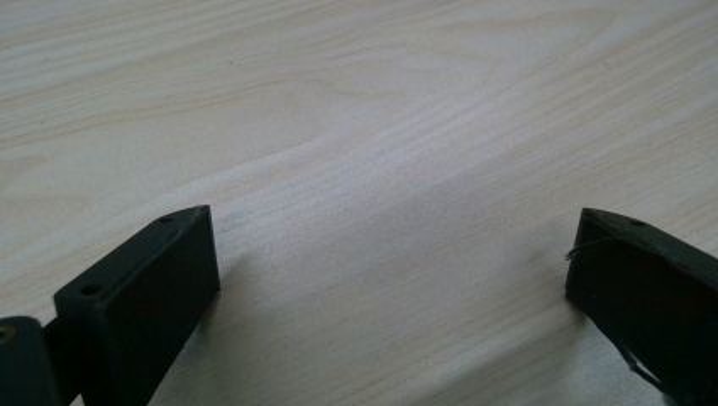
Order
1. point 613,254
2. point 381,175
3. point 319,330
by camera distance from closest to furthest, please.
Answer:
point 613,254, point 319,330, point 381,175

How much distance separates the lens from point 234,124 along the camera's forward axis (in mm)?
125

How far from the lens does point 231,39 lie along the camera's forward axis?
14.4cm

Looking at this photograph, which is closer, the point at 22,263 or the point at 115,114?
the point at 22,263

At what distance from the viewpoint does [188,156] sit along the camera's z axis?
0.119 m

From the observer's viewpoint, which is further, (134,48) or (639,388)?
(134,48)

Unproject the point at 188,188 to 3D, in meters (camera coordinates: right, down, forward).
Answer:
(-0.053, -0.004, 0.114)

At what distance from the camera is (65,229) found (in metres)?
0.107

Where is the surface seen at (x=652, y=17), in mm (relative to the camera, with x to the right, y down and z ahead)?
(121, -76, 149)

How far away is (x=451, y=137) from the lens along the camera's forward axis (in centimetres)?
12.3

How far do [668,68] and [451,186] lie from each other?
0.101 metres

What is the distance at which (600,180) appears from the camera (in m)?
0.116

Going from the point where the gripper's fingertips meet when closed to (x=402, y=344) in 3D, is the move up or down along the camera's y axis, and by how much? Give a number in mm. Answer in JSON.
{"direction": "down", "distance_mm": 30}

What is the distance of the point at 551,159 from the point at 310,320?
91 mm

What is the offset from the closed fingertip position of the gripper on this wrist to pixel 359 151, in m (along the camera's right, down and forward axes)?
(-0.010, -0.023, 0.008)

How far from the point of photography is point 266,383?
91mm

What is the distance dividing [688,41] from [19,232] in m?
0.243

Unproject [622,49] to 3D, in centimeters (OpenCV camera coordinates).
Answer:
(10.3, -5.9, 14.1)

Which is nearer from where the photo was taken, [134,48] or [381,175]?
[381,175]

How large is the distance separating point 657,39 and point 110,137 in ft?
0.678

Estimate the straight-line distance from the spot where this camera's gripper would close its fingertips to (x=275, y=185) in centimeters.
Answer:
3.8

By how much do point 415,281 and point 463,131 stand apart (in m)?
0.055

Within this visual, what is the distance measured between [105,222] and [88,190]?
0.044ft

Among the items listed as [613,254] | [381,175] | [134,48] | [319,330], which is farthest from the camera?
[134,48]

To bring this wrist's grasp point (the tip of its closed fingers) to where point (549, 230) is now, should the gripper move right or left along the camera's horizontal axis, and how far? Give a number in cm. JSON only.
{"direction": "right", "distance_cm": 4.6}

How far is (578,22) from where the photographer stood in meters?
0.148

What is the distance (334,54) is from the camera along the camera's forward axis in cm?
14.0
